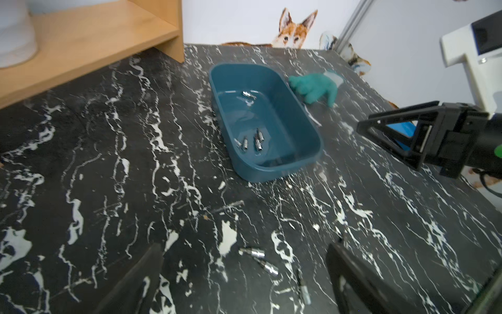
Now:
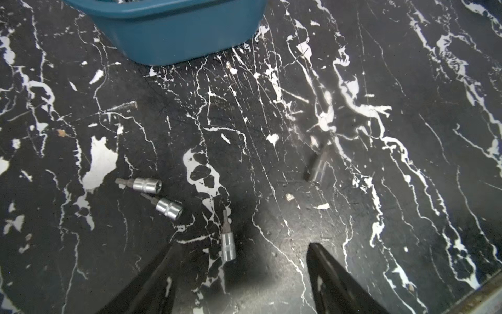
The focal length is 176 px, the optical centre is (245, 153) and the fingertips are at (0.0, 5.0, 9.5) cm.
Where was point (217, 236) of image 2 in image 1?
[296, 289]
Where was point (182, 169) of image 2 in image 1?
[272, 243]
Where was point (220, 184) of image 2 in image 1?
[293, 254]
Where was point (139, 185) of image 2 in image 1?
[255, 252]
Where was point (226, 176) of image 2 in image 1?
[295, 249]
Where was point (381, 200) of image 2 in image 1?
[380, 269]
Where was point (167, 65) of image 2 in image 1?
[258, 181]
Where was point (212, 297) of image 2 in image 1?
out of view
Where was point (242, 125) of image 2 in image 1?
[299, 218]
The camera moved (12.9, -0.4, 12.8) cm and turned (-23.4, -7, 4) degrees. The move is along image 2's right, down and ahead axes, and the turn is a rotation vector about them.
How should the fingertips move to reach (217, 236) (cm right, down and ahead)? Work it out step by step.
In image 1: (296, 289)
Lens distortion: small
Without the rotation = (296, 289) rotated by (23.4, 7, -4) degrees = (314, 197)
Disparity in x = 314 − 217 = 97 px
Pixels from centre = 314 − 245 = 69 px
Depth = (focal length × move right − pixels from centre × move ahead) ÷ disparity = (176 × 12.9 − 69 × 12.8) ÷ 97 = (2270.4 − 883.2) ÷ 97 = 1387.2 ÷ 97 = 14.3 cm
Right of the camera ≈ -2.3 cm
Down from the camera ≈ 6.4 cm
Offset = (right, down, depth) − fingertips = (-2.3, 6.4, 14.3) − (0.0, 5.0, 9.5) = (-2.3, 1.4, 4.8) cm
Would the fingertips close on that exact spot? no
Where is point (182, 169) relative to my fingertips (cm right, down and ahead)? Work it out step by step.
In image 1: (272, 243)
Lens distortion: small
Without the rotation = (272, 243) rotated by (23.4, 7, -4) degrees = (294, 163)
Disparity in x = 294 − 182 = 112 px
Pixels from centre = 294 − 245 = 49 px
Depth = (focal length × move right − pixels from centre × move ahead) ÷ disparity = (176 × 12.9 − 49 × 12.8) ÷ 112 = (2270.4 − 627.2) ÷ 112 = 1643.2 ÷ 112 = 14.7 cm
Right of the camera = (x − centre x) × depth ÷ focal length = (182 − 245) × 14.7 ÷ 176 = -5.3 cm
Down from the camera = (y − centre y) × depth ÷ focal length = (169 − 153) × 14.7 ÷ 176 = 1.3 cm
Offset = (right, down, depth) − fingertips = (-5.3, 1.3, 14.7) − (0.0, 5.0, 9.5) = (-5.3, -3.7, 5.2) cm
Would the fingertips close on that exact spot? no
